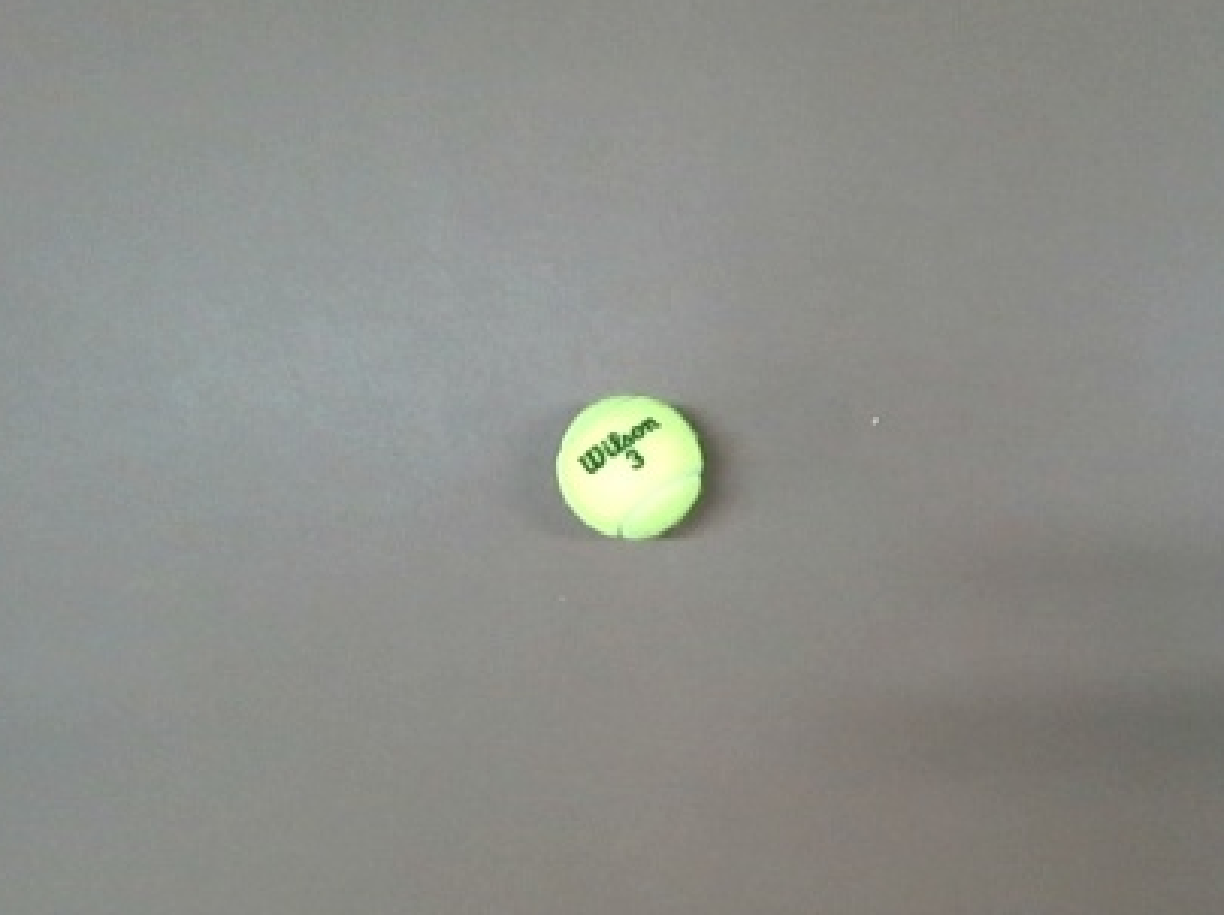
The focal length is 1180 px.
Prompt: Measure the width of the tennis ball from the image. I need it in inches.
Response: About 2.8 inches.

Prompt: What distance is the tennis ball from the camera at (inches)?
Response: About 21.0 inches.

